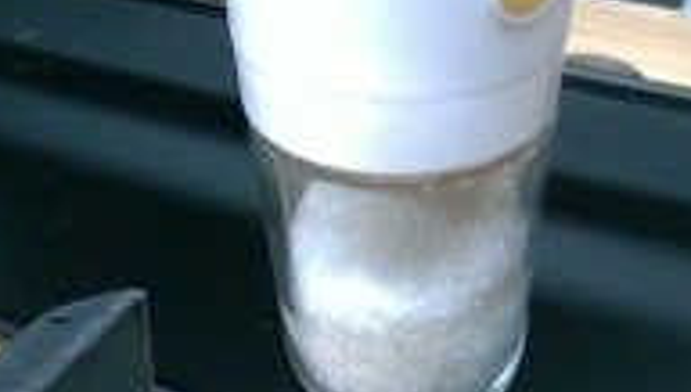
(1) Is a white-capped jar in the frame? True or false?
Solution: True
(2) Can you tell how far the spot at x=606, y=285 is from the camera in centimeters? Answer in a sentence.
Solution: The distance from the camera to the spot at x=606, y=285 comes out to 20.7 cm.
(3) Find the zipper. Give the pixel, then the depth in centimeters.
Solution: I can't tell, because I don't see any zipper.
